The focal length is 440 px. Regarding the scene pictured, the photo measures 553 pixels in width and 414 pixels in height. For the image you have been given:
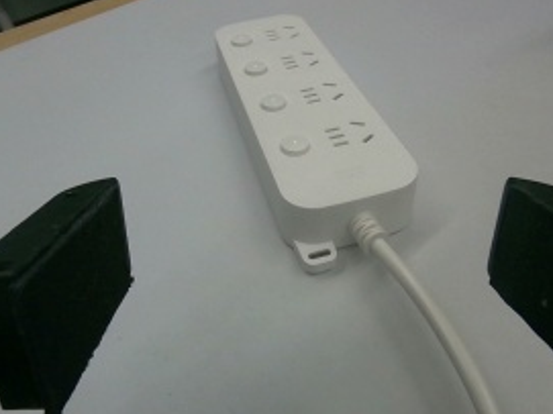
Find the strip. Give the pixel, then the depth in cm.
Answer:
(315,119), 24.4 cm

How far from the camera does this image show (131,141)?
0.965 feet

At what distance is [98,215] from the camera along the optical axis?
3.41 inches

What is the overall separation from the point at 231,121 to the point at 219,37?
0.070 m

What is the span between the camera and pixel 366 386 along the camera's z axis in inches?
6.64

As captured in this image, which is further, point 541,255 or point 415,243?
point 415,243

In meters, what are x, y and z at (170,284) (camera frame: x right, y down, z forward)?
(-0.051, 0.037, 0.210)

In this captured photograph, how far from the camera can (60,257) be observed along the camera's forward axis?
0.243 ft

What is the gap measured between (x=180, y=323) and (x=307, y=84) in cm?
15.8

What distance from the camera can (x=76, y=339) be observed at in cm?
7.8

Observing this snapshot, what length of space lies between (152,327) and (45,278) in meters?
0.133

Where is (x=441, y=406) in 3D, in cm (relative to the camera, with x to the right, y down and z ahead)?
(6.1, 7.4, 16.1)

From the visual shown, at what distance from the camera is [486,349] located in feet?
0.573

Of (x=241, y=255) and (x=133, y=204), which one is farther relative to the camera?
(x=133, y=204)

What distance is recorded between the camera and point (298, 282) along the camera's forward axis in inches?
8.10

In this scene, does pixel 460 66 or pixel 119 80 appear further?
pixel 119 80

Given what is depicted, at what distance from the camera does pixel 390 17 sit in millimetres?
397

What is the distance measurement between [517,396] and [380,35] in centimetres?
30.1
